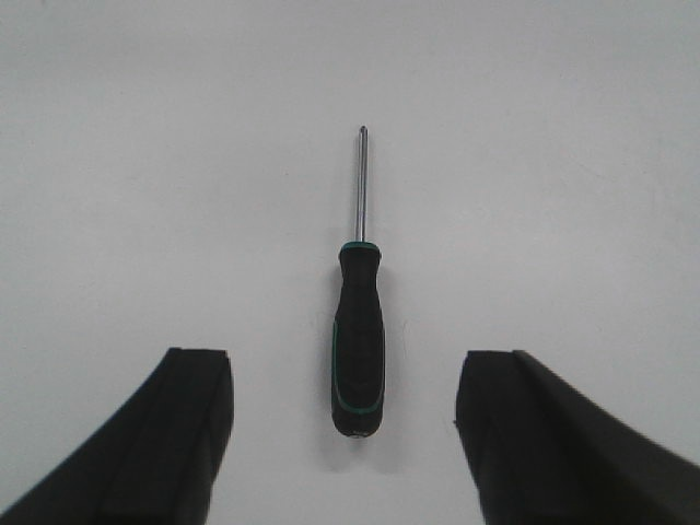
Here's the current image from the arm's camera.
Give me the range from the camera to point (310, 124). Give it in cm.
39.1
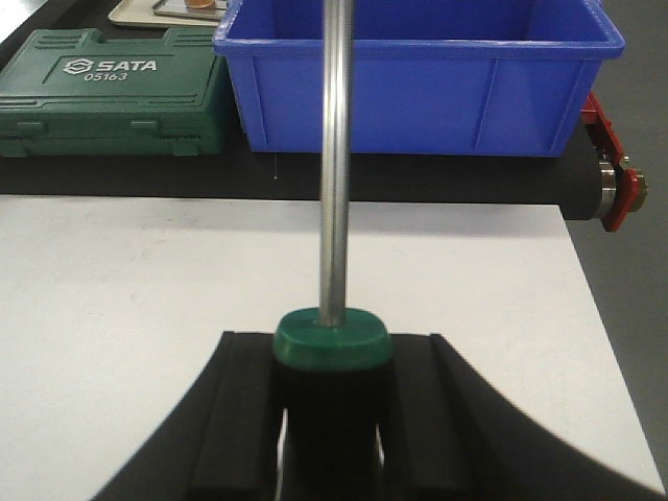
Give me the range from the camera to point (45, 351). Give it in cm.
57.6
